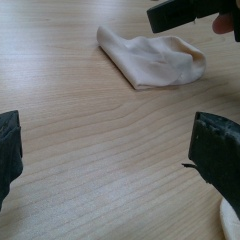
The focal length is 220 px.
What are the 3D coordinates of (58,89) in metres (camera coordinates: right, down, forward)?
(-0.051, -0.025, 0.173)

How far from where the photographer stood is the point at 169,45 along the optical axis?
0.903ft

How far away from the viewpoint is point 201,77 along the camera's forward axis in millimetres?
266

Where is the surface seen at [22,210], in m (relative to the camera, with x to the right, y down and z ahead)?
(-0.049, 0.046, 0.103)

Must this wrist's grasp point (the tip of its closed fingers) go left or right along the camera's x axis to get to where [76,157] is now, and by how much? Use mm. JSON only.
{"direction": "left", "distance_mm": 18}

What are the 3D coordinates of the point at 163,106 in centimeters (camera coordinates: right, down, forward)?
(3.8, -1.2, 20.4)

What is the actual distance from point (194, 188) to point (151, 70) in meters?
0.12

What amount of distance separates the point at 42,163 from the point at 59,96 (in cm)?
6.2

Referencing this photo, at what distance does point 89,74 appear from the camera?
0.656ft

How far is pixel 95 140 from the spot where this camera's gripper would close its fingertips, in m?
0.04

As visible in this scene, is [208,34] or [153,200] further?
[208,34]

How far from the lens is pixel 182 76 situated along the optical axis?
24.4 cm

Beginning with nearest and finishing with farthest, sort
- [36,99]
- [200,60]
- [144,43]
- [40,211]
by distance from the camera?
1. [40,211]
2. [36,99]
3. [144,43]
4. [200,60]

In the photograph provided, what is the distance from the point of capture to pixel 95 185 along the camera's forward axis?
5.03 inches

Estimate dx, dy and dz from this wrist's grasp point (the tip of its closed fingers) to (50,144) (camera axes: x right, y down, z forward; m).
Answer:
(-0.036, 0.008, 0.022)

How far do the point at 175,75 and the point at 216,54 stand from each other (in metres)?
0.13

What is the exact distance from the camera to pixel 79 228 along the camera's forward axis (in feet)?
0.36

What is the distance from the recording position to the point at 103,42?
0.23 metres

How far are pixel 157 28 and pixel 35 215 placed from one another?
0.629ft

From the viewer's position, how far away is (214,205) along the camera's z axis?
0.15m

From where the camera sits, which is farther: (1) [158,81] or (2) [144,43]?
(2) [144,43]

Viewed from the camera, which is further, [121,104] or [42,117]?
[121,104]

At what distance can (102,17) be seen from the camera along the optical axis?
301 millimetres

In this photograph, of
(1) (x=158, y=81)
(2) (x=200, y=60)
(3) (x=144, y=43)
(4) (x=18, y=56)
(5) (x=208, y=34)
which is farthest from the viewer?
(5) (x=208, y=34)

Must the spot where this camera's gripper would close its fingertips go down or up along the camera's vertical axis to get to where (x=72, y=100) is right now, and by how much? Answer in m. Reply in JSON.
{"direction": "up", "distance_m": 0.023}

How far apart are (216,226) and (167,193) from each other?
0.03 meters

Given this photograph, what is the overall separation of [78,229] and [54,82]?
11.7 cm
